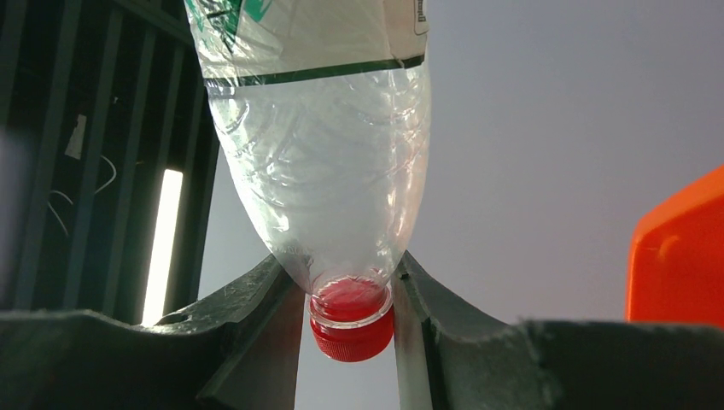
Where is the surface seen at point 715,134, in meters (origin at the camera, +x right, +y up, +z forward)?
(0.558, 0.118, 0.574)

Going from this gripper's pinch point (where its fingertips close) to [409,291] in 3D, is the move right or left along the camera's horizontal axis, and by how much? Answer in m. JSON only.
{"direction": "right", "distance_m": 0.018}

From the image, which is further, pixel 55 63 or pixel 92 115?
pixel 92 115

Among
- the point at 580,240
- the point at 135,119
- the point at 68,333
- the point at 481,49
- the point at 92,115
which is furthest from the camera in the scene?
the point at 135,119

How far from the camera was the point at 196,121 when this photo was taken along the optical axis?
1.546 metres

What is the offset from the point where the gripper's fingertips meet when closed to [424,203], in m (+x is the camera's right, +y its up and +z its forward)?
(0.136, 0.029, 0.599)

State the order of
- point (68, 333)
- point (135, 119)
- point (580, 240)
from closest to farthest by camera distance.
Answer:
point (68, 333), point (580, 240), point (135, 119)

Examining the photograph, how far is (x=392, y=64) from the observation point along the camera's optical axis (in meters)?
0.091

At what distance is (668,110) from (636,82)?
0.069 metres

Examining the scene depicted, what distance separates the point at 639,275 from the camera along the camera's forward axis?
0.351 metres

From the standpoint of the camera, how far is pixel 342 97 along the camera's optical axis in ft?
0.305

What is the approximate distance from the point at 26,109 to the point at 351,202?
1.440 metres

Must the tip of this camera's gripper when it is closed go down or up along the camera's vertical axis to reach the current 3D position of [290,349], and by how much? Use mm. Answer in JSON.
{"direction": "down", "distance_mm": 27}

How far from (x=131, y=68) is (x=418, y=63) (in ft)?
5.016

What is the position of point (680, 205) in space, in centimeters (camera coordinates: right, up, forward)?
(22.8, 0.3, 26.0)

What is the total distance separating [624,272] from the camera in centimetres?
60.8

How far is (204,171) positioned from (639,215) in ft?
5.063

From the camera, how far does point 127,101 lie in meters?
1.302

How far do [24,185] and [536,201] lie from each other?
4.648ft

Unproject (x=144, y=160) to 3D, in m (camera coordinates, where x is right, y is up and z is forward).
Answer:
(-0.816, 0.188, 1.391)

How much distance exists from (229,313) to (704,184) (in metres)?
0.289

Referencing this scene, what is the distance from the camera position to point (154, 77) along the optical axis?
53.87 inches

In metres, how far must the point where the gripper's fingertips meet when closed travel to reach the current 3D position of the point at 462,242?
0.603

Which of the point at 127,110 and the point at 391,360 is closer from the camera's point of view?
the point at 391,360

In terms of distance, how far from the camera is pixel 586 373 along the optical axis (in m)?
0.030

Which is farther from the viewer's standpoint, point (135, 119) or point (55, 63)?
point (135, 119)

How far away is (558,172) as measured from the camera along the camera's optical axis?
2.157 ft
